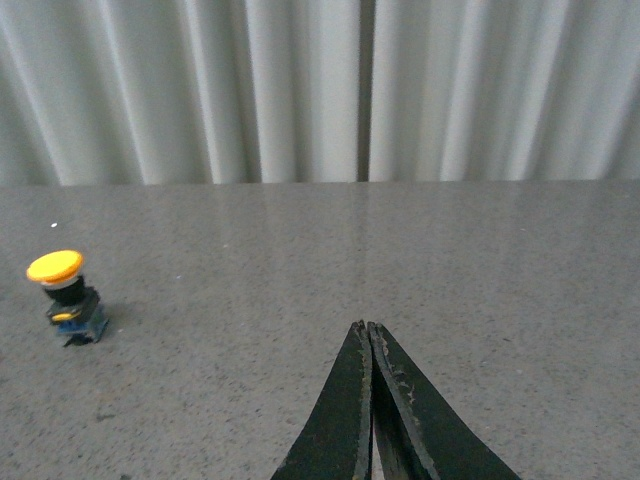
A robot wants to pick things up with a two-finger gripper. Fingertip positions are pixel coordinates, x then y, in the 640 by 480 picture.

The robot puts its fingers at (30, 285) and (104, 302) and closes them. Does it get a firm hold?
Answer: Yes

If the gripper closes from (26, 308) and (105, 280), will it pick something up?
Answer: Yes

